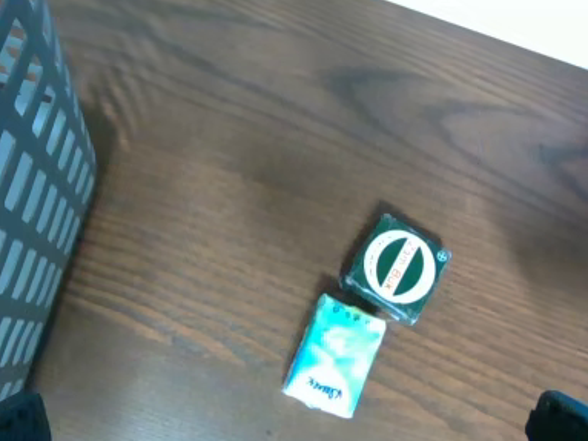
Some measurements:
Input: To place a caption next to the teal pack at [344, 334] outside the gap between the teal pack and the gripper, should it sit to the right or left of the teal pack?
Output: right
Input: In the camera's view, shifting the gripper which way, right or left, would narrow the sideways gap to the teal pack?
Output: right
